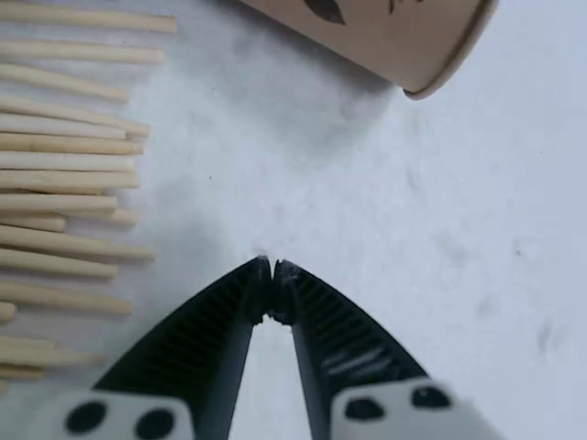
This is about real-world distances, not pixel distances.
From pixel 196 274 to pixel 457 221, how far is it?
0.12 m

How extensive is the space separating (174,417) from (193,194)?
0.10 meters

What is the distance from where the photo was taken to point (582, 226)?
208 mm

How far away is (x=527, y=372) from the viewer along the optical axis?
18.2 cm

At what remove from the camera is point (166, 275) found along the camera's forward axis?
0.485 feet

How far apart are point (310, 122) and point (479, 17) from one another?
75mm

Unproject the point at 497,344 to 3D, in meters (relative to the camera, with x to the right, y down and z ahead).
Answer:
(0.090, 0.057, 0.180)

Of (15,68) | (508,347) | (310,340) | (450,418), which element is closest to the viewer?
(450,418)

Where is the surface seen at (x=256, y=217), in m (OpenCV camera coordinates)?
(-0.013, 0.002, 0.161)

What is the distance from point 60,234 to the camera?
14.0 cm

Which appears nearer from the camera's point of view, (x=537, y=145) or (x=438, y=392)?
(x=438, y=392)

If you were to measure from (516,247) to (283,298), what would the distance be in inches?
5.15

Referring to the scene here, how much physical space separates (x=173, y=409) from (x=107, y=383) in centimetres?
1.6

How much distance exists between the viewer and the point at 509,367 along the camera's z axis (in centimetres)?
18.0

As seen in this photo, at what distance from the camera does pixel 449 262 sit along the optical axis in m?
0.18

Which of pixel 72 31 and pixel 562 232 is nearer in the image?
pixel 72 31

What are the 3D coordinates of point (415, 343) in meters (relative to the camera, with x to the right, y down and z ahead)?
(0.052, 0.053, 0.170)

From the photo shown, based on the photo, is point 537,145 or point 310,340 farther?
point 537,145

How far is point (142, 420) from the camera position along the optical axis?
72 millimetres

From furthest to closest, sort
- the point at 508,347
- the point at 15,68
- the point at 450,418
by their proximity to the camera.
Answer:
1. the point at 508,347
2. the point at 15,68
3. the point at 450,418

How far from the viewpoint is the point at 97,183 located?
0.14 meters

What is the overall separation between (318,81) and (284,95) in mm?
18

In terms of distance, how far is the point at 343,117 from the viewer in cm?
18.1
